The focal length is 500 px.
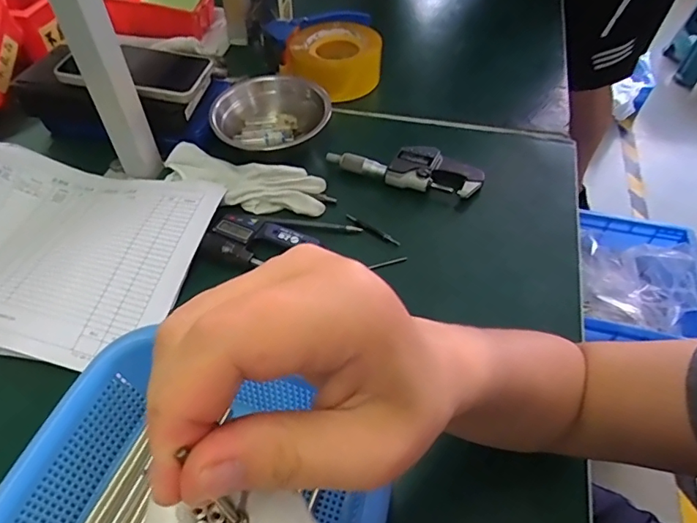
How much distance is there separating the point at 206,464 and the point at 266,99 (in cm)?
49.3

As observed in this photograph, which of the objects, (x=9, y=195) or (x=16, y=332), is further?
(x=9, y=195)

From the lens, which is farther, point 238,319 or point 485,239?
point 485,239

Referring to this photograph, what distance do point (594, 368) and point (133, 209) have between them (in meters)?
0.41

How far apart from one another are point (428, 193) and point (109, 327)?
0.32 meters

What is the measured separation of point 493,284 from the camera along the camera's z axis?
1.500ft

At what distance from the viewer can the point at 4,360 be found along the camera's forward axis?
0.39 meters

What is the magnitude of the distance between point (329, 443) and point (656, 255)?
900 millimetres

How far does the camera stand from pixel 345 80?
60.8 cm

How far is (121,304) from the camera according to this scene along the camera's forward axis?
0.42 m

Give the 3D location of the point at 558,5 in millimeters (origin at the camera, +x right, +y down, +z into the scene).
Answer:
(287, -352, 709)

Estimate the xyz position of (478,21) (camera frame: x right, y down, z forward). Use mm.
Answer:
(186, -346, 735)

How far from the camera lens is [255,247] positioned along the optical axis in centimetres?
45.6

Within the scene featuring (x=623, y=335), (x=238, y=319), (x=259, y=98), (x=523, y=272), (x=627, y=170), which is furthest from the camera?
(x=627, y=170)

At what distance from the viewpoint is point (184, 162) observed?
515 millimetres

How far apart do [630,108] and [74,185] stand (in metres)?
1.60

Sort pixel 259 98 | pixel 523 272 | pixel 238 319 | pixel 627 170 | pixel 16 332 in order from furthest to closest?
pixel 627 170 > pixel 259 98 > pixel 523 272 > pixel 16 332 > pixel 238 319

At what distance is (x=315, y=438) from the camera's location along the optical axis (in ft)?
0.43

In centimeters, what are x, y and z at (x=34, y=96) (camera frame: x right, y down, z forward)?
(-34.1, -17.9, 52.0)

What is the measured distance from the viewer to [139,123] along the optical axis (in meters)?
0.48

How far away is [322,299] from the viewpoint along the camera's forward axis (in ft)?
0.41

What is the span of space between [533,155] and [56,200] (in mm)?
510

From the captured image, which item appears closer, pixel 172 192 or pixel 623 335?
pixel 172 192
